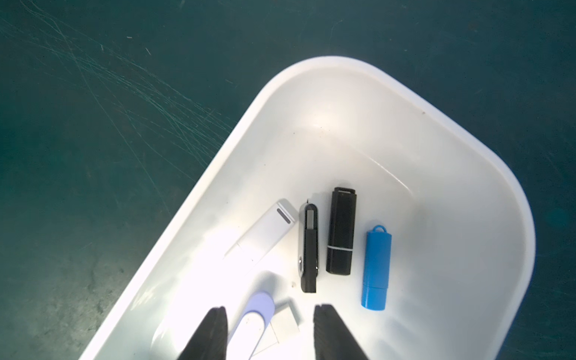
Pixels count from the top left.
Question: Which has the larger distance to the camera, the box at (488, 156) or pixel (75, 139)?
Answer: pixel (75, 139)

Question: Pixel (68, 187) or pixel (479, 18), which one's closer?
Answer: pixel (68, 187)

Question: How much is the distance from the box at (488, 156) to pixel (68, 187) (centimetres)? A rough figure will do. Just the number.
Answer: 27

